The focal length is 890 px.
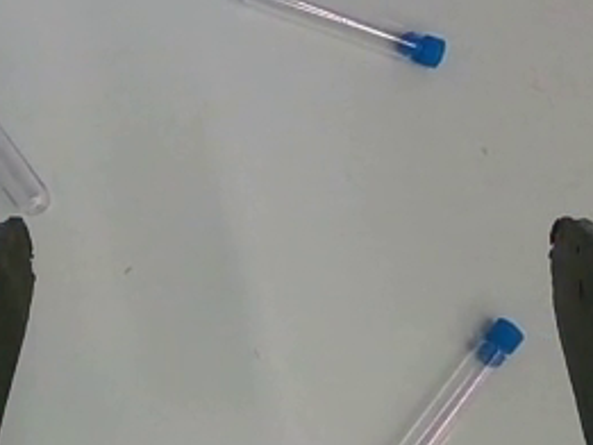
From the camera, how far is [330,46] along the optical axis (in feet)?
1.179

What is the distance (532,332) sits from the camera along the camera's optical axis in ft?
1.183

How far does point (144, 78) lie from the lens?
33.7cm

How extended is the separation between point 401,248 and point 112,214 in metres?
0.112

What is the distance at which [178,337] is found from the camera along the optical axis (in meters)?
0.325

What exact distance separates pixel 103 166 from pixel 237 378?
91 millimetres

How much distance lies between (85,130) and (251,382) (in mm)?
111

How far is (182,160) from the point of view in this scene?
0.336m

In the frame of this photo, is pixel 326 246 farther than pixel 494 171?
No

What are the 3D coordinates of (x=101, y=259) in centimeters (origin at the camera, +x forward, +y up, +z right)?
(32.2, -1.3, -7.0)

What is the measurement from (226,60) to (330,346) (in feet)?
0.386

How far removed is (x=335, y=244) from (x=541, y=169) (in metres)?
0.098

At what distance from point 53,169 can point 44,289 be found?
44 mm

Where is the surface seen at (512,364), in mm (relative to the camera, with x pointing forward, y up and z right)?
(356, -56, 85)

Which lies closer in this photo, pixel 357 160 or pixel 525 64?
pixel 357 160

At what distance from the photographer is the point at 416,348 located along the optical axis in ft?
1.139

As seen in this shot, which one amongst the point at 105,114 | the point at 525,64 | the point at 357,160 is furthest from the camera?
the point at 525,64

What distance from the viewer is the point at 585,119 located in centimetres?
38.4

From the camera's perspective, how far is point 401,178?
1.172 ft

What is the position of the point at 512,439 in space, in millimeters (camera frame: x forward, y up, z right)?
(351, -83, 84)

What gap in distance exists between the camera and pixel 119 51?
1.104 ft

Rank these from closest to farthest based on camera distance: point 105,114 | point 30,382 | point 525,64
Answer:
point 30,382, point 105,114, point 525,64

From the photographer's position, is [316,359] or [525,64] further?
[525,64]
